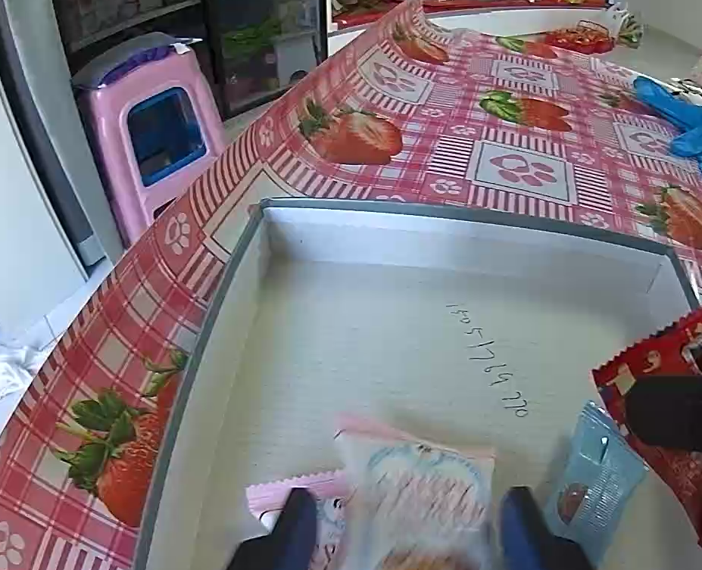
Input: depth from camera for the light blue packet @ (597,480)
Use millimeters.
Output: 129 mm
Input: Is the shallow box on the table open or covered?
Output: It's open, with no lid over it.
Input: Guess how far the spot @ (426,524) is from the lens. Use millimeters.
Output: 99 mm
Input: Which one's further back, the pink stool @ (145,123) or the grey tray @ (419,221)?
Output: the pink stool
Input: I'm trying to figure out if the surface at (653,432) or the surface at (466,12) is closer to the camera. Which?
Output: the surface at (653,432)
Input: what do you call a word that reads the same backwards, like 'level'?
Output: A palindrome
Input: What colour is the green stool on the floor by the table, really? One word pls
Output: Pink
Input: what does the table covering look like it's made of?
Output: Plastic or vinyl sheet
